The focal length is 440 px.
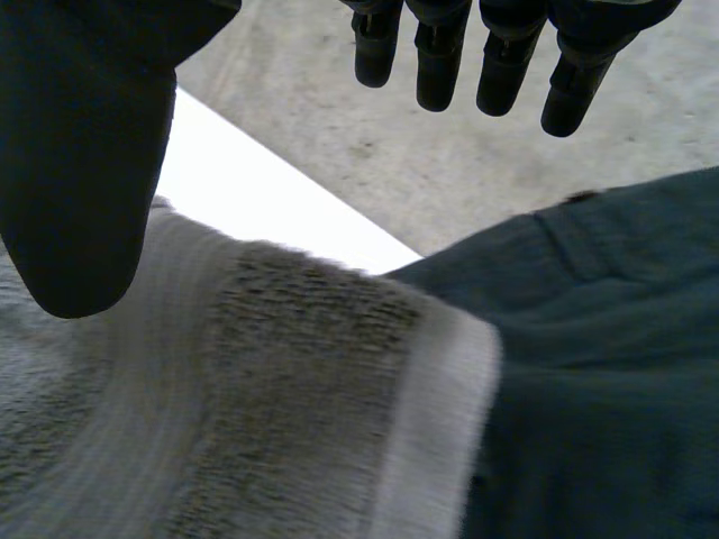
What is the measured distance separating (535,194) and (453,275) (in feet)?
1.140

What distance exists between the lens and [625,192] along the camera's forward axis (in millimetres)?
199

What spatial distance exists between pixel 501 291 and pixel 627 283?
0.050 meters

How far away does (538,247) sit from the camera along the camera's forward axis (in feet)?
0.662

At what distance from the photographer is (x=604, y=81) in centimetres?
47.4

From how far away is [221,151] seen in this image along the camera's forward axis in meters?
0.528

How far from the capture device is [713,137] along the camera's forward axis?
463mm

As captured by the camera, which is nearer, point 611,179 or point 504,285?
point 504,285

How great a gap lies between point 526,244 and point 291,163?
1.382 ft

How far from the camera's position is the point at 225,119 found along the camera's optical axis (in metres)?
0.581

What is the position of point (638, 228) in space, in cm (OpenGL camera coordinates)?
(11.5, 1.5, -17.9)

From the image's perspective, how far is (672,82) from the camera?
459 mm

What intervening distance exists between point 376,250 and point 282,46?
27.8cm

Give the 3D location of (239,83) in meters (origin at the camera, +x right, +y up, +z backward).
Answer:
(-0.149, 0.235, -0.568)

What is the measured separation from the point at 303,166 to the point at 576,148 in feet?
1.072

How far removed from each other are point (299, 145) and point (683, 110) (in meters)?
0.433

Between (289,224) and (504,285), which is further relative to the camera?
(289,224)

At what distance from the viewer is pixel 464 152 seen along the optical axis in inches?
20.77

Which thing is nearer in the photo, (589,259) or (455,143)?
(589,259)

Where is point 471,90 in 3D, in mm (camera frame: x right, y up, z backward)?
(134, 203, -509)

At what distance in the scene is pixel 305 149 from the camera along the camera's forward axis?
571mm
